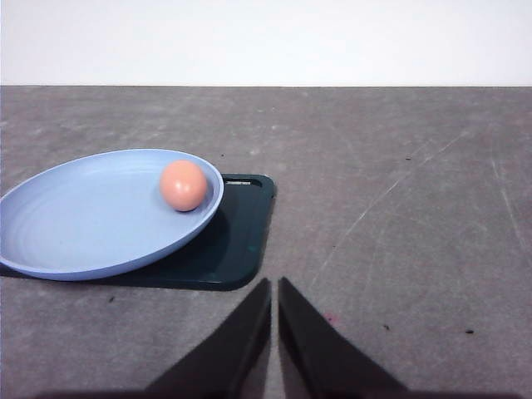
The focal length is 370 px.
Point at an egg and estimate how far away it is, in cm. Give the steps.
Pixel: (184, 182)
Endpoints: (160, 185), (206, 185)
Apparent size = 206 − 160 = 46 px
Physical size ≈ 4.2 cm
Distance from the camera = focal length × physical size / apparent size = 370 × 4.2 / 46 = 33.8 cm
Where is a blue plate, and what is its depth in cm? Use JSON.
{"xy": [91, 218], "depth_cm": 35.3}
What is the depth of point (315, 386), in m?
0.067
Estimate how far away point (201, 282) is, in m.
0.283
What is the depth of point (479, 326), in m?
0.252
